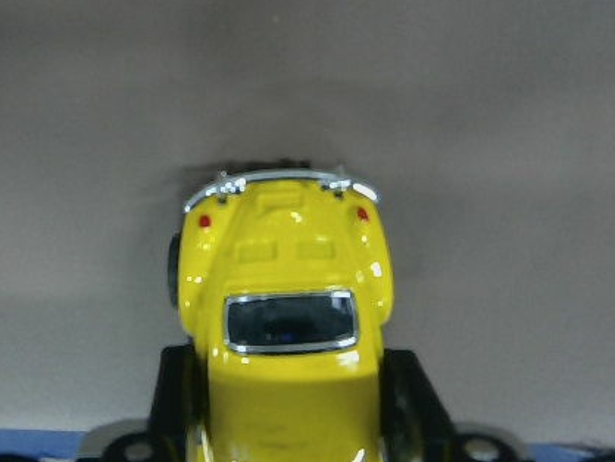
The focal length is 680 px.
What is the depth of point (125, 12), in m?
0.141
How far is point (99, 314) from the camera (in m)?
0.169
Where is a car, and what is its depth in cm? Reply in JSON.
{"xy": [280, 305], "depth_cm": 13.4}
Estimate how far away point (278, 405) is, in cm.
12.9
